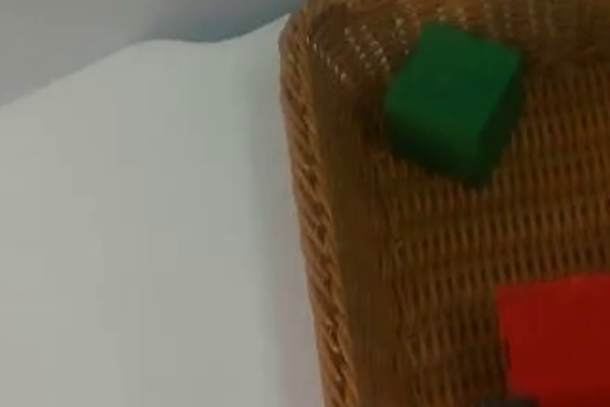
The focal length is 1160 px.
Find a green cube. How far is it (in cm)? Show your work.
Pixel: (453, 105)
Edge pixels: (429, 167), (477, 37)
Size in pixels = sqrt((477 - 429)^2 + (167 - 37)^2) = 139 px
Actual size: about 6.5 cm
Distance = focal length * actual size / size in pixels = 1160 * 6.5 / 139 = 54.2 cm
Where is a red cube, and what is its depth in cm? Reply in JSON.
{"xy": [571, 356], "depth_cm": 44.7}
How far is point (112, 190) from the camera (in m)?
0.579
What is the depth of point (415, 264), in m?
0.533
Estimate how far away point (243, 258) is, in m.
0.553
